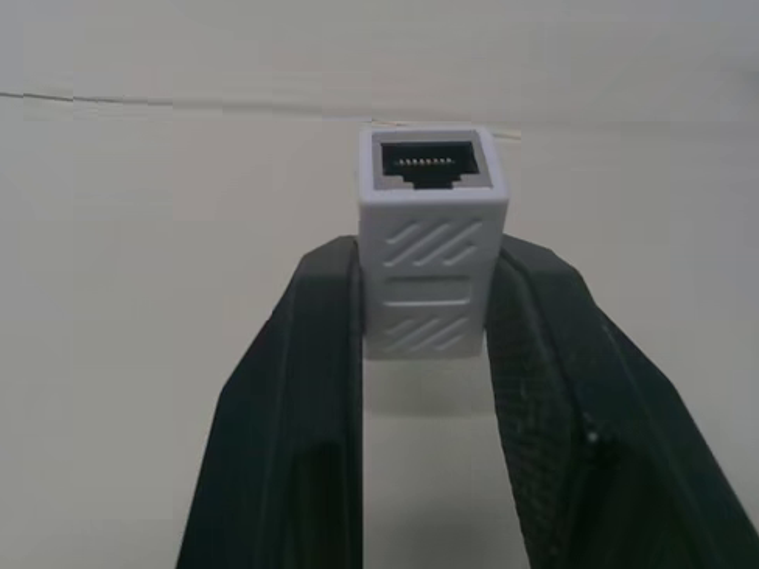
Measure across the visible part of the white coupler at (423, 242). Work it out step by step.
Actual span ≈ 1.9 cm
Edge pixels: (358, 242), (500, 242)
Apparent span = 500 - 358 = 142 px
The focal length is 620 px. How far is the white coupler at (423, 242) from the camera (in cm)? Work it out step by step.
Depth = focal length · actual span / apparent span = 620 · 1.9 / 142 = 8.3 cm
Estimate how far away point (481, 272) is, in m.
0.087
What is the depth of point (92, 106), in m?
0.208
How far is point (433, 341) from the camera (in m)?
0.096
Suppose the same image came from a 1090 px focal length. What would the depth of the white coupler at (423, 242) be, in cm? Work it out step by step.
Depth = focal length · actual span / apparent span = 1090 · 1.9 / 142 = 14.6 cm
